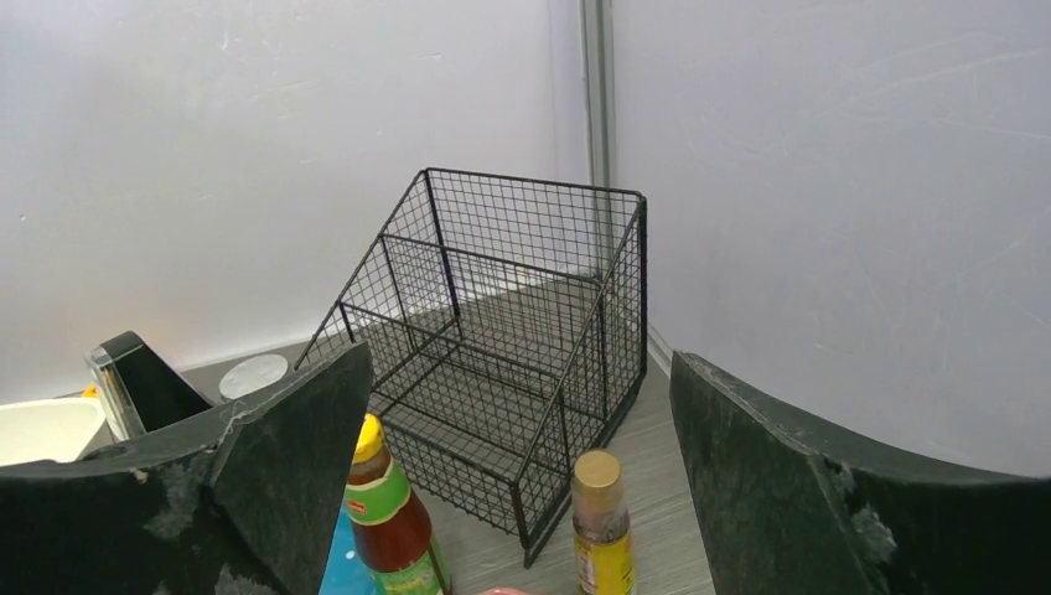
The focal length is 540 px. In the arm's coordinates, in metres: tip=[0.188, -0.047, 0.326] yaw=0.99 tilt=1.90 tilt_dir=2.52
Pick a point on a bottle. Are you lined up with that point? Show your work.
Bottle: pixel (399, 552)
Where the gripper would land if it went straight down: below the picture
Offset right in the picture ≈ -0.114 m
Offset up in the picture ≈ 0.093 m
Picture right, in the arm's axes = (cos(yaw), sin(yaw)) = (cos(0.99), sin(0.99)) = (0.549, 0.836)
Picture up, in the arm's axes = (-sin(yaw), cos(yaw)) = (-0.836, 0.549)
Move = offset right * picture right + offset up * picture up = -0.114 * (0.549, 0.836) + 0.093 * (-0.836, 0.549) = (-0.140, -0.044) m
Target = tip + move = (0.188, -0.047) + (-0.140, -0.044) = (0.048, -0.091) m
Length of the move = sqrt((-0.140)^2 + (-0.044)^2) = 0.147 m
Lined up (within 0.02 m)? 0.147 >= 0.02, so no
